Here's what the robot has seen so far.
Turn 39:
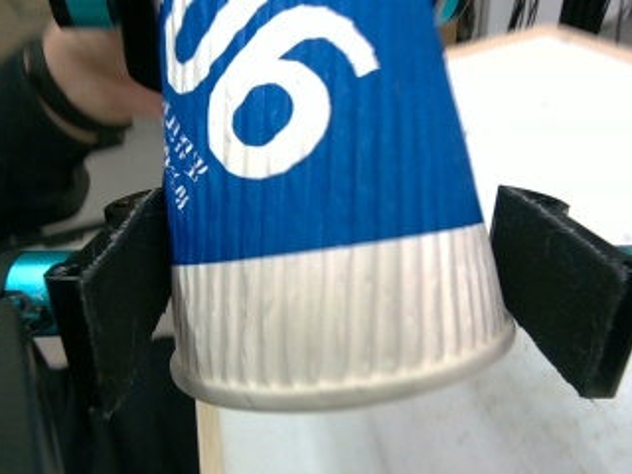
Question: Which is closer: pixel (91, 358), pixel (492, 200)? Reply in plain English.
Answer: Of pixel (91, 358) and pixel (492, 200), the lower depth value goes to pixel (91, 358).

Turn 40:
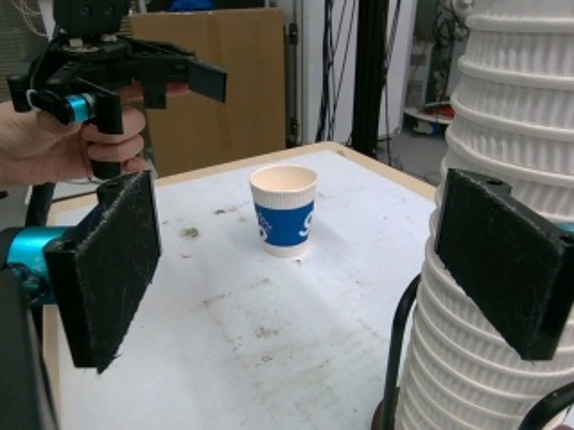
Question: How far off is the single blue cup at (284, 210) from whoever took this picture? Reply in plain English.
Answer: Relative to the camera, the single blue cup at (284, 210) sits at a depth of 17 in.

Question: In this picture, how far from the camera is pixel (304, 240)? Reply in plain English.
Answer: Along the camera's viewing axis, pixel (304, 240) is 19 in out.

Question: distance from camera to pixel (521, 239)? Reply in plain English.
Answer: In this image, the depth of pixel (521, 239) is roughly 3 in.

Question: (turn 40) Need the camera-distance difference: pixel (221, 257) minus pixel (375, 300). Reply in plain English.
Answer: Behind pixel (375, 300), at a greater camera distance, sits pixel (221, 257), by 3 in.

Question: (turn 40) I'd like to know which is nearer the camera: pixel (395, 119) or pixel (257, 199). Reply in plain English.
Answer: Comparing pixel (395, 119) with pixel (257, 199), the nearer to the camera is pixel (257, 199).

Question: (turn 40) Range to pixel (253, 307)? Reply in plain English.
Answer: Looking through the camera, pixel (253, 307) is about 15 in away.

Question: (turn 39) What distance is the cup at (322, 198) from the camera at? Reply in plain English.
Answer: The distance from the camera to the cup at (322, 198) is 3 in.

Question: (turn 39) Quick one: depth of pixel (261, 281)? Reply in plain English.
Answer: The distance between the lens and pixel (261, 281) is 3 in.

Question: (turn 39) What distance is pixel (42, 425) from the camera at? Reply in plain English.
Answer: The camera sees pixel (42, 425) at a depth of 2 in.

